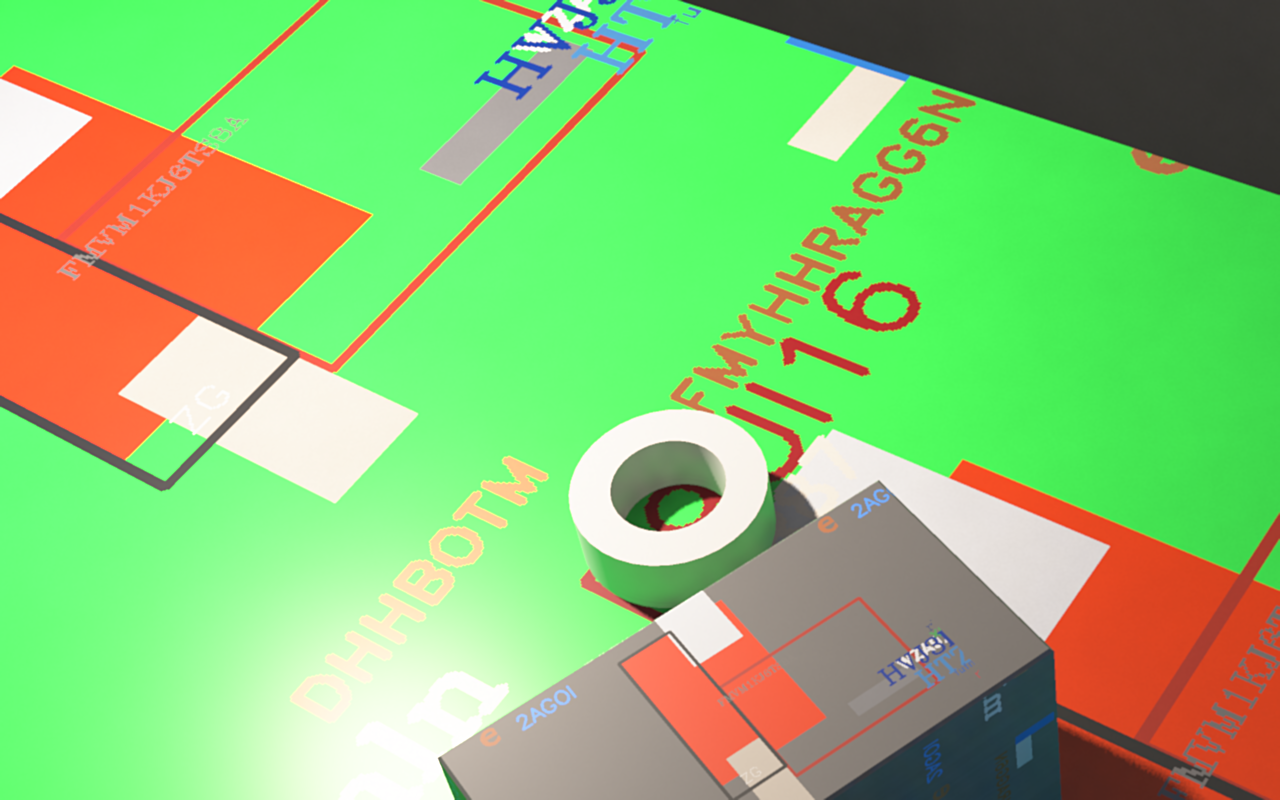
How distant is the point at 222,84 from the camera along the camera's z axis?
0.796 metres

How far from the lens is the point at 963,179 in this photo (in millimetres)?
704

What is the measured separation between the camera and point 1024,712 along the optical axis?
0.510 meters

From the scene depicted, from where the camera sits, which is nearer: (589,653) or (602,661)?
(602,661)

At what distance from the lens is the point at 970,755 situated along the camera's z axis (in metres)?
0.508

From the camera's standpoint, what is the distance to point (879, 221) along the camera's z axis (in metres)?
0.698

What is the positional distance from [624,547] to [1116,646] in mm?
130

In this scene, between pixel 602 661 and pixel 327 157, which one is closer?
pixel 602 661

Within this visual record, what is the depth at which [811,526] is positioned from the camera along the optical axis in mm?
534

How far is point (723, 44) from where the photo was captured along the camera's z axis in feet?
2.513

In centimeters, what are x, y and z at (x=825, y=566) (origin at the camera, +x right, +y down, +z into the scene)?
(4.3, 3.9, 52.5)

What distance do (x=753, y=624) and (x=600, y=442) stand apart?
0.125m

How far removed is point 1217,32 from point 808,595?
653 mm

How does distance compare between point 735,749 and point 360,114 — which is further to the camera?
point 360,114

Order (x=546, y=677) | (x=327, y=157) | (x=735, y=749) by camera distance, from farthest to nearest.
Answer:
(x=327, y=157), (x=546, y=677), (x=735, y=749)

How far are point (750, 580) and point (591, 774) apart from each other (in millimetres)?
61

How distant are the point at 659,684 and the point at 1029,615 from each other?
4.98 inches

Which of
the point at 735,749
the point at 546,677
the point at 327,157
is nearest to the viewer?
the point at 735,749

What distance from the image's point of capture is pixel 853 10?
4.049 ft

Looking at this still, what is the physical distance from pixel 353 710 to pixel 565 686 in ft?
0.364

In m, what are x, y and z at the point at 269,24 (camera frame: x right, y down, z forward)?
(-0.133, -0.135, 0.815)

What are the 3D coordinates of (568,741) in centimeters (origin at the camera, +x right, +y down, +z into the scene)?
(-1.6, 7.6, 50.5)

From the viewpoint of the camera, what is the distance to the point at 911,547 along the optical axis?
0.525 metres
